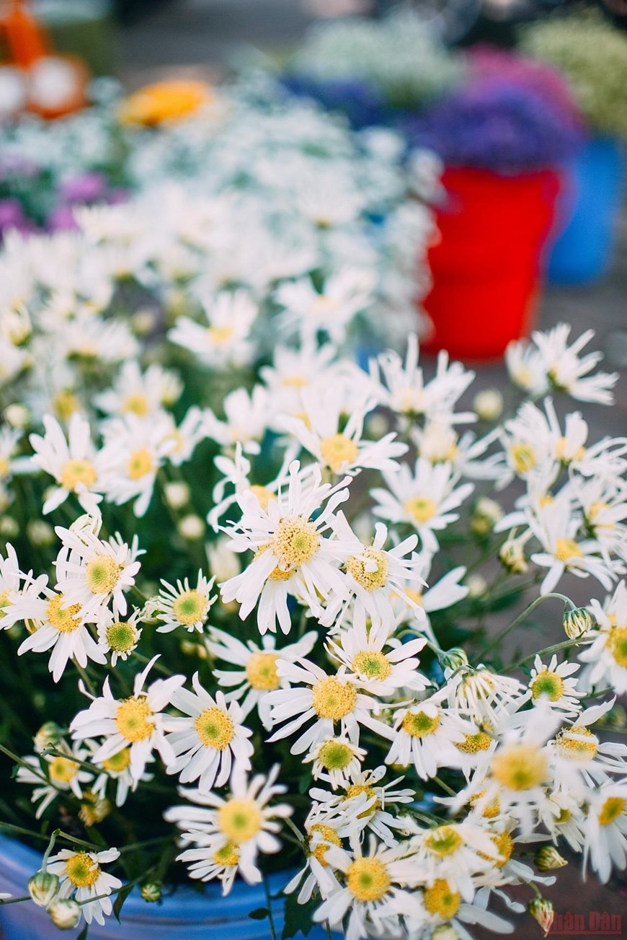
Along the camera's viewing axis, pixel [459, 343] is 6 feet out.
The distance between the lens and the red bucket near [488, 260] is 6 feet.
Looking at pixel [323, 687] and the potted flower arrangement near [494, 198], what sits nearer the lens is pixel [323, 687].
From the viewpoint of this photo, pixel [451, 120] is 6 feet away.
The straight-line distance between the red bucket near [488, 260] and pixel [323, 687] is 4 feet.
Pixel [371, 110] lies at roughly 6 feet from the camera.
